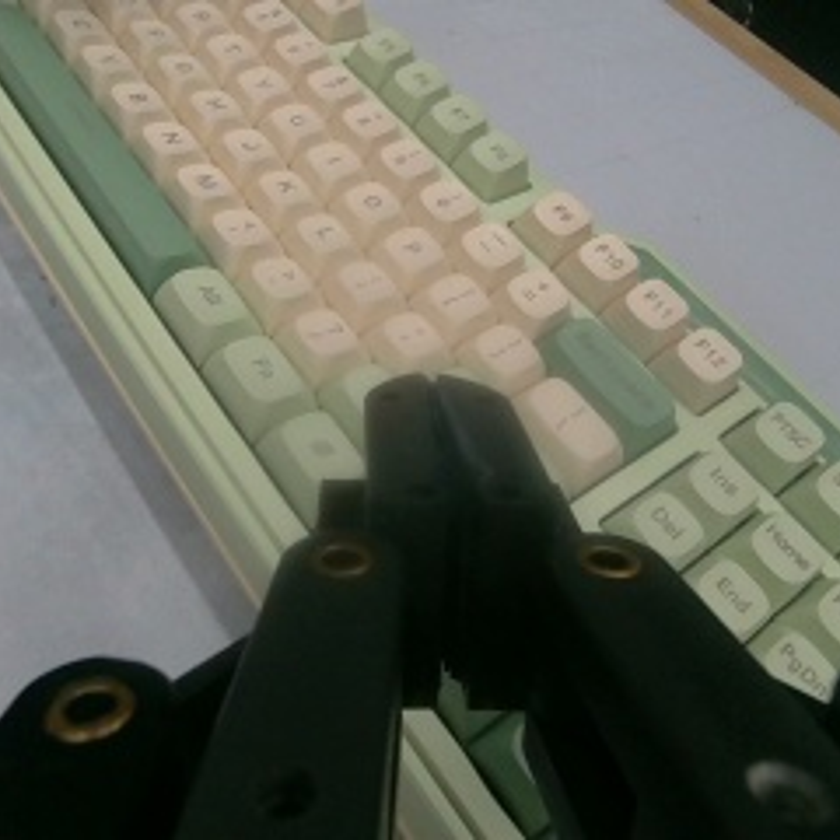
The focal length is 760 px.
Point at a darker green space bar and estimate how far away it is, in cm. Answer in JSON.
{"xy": [155, 246], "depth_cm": 18.1}
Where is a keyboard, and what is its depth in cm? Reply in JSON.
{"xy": [306, 236], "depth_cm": 19.4}
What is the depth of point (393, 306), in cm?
18.8
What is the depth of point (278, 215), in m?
0.20
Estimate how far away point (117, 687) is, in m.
0.06
